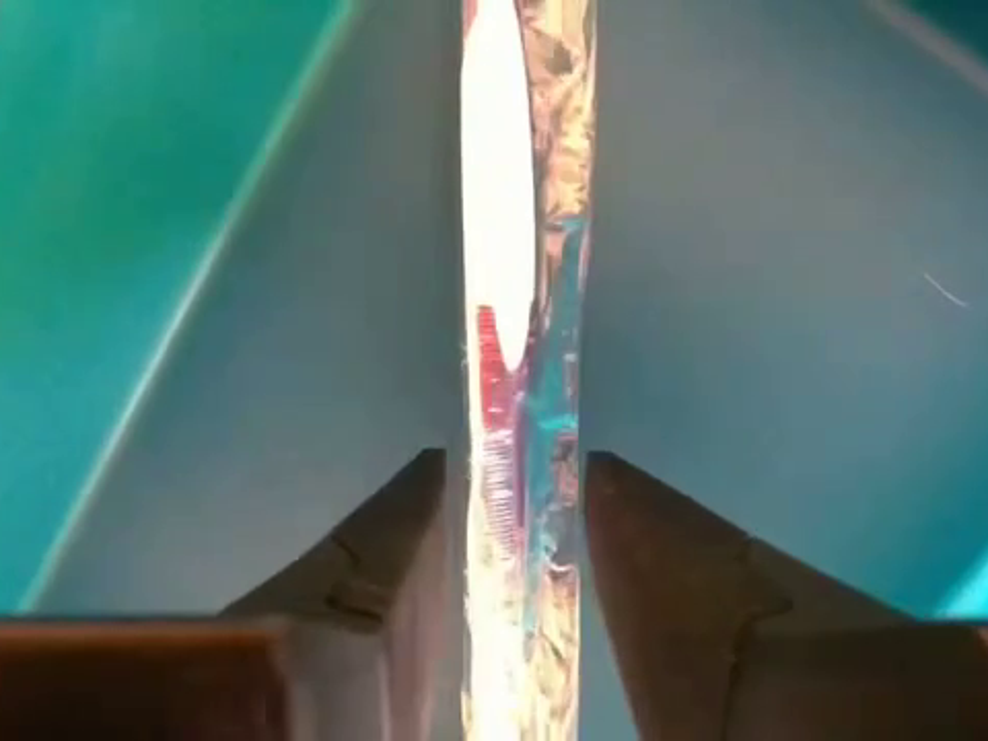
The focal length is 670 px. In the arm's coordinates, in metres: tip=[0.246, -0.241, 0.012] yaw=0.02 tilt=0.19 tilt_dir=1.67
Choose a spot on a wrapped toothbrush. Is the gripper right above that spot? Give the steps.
Wrapped toothbrush: at (511, 540)
Going straight down, the gripper lands at: (522, 466)
Error right in the picture ≈ -0.001 m
Error up in the picture ≈ -0.014 m
Picture right, in the arm's axes = (cos(yaw), sin(yaw)) = (cos(0.02), sin(0.02)) = (1.000, 0.020)
Picture up, in the arm's axes = (-sin(yaw), cos(yaw)) = (-0.020, 1.000)
Move = error right × picture right + error up × picture up = -0.001 × (1.000, 0.020) + (-0.014) × (-0.020, 1.000) = (-0.001, -0.014) m
New position = tip + move = (0.246, -0.241) + (-0.001, -0.014) = (0.245, -0.255) m
Distance to move = √((-0.001)² + (-0.014)²) = 0.014 m
Lined up (within 0.02 m)? 0.014 < 0.02, so yes
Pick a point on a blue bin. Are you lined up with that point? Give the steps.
Blue bin: at (175, 309)
Going straight down, the gripper lands at: (522, 466)
Error right in the picture ≈ -0.067 m
Error up in the picture ≈ 0.025 m
Picture right, in the arm's axes = (cos(yaw), sin(yaw)) = (cos(0.02), sin(0.02)) = (1.000, 0.020)
Picture up, in the arm's axes = (-sin(yaw), cos(yaw)) = (-0.020, 1.000)
Move = error right × picture right + error up × picture up = -0.067 × (1.000, 0.020) + 0.025 × (-0.020, 1.000) = (-0.068, 0.024) m
New position = tip + move = (0.246, -0.241) + (-0.068, 0.024) = (0.178, -0.217) m
Distance to move = √((-0.068)² + 0.024²) = 0.072 m
Lined up (within 0.02 m)? 0.072 ≥ 0.02, so no
